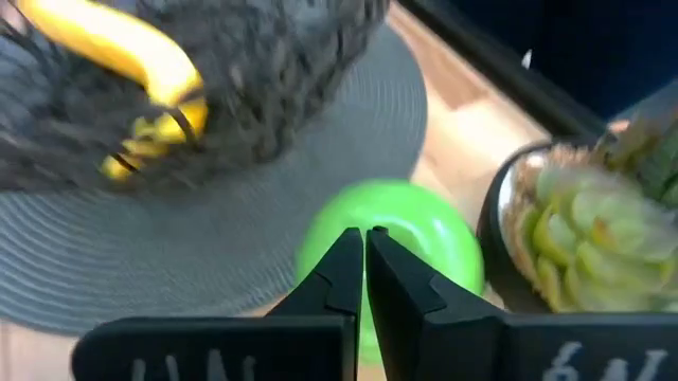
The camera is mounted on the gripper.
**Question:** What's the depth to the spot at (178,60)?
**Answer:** 0.227 m.

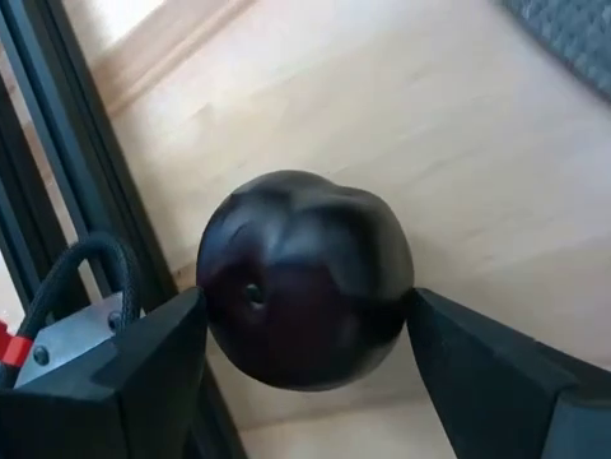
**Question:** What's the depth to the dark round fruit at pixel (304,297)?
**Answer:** 0.092 m.

